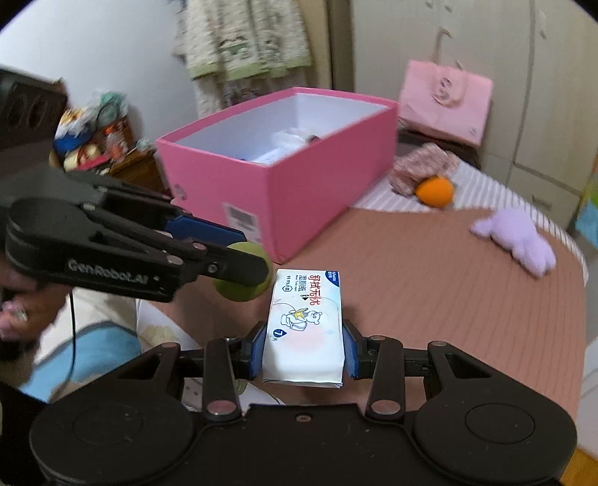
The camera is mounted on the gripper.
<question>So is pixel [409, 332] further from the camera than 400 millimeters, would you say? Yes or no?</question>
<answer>no</answer>
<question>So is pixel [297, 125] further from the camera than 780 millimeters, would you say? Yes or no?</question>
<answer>no</answer>
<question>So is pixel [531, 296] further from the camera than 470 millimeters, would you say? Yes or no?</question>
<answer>no</answer>
